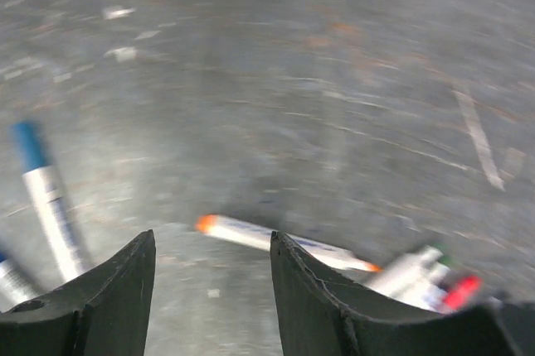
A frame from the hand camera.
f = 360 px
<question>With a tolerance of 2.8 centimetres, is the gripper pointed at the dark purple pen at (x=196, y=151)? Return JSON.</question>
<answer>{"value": null}</answer>
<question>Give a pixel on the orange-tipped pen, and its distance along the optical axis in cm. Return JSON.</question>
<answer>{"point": [248, 233], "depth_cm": 22.3}</answer>
